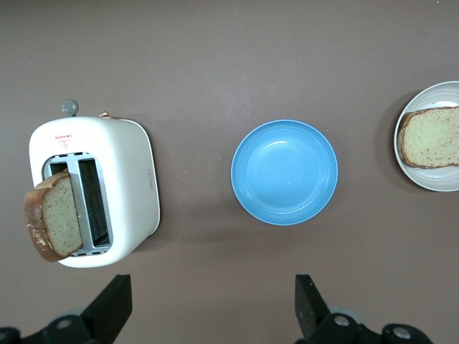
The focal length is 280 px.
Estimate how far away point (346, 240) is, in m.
0.555
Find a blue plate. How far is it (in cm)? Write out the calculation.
Location: (284, 168)
Endpoints: (231, 172), (337, 172)
Apparent size = 337 - 231 = 106 px
True size ≈ 19.8 cm
Distance from the camera = focal length * true size / apparent size = 280 * 19.8 / 106 = 52.3 cm
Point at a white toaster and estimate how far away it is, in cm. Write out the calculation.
Location: (105, 153)
Endpoints: (85, 117), (107, 264)
Apparent size = sqrt((107 - 85)^2 + (264 - 117)^2) = 149 px
True size ≈ 21.5 cm
Distance from the camera = focal length * true size / apparent size = 280 * 21.5 / 149 = 40.4 cm
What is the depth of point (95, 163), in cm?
41.3
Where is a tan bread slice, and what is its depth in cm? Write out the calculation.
Location: (50, 208)
Endpoints: (44, 180), (59, 259)
Apparent size = sqrt((59 - 44)^2 + (259 - 180)^2) = 80 px
True size ≈ 10.5 cm
Distance from the camera = focal length * true size / apparent size = 280 * 10.5 / 80 = 36.8 cm
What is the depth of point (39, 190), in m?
0.339
